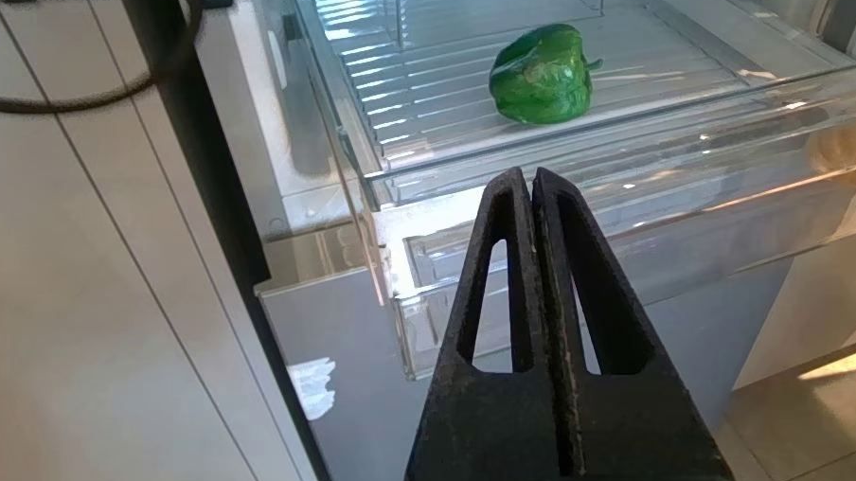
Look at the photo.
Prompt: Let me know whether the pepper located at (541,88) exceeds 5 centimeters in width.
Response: yes

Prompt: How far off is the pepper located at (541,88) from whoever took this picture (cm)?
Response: 50.9

